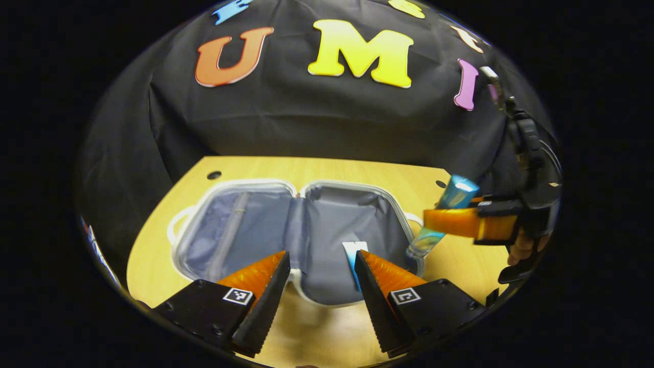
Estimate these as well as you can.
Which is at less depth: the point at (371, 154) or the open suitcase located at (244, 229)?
open suitcase located at (244, 229)
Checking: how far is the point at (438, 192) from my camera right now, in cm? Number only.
49.1
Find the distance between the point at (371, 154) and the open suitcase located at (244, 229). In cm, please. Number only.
50.7
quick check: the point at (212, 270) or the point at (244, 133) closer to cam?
point at (212, 270)
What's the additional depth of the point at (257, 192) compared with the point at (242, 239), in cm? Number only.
9.9
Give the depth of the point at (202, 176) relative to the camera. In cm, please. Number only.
42.8
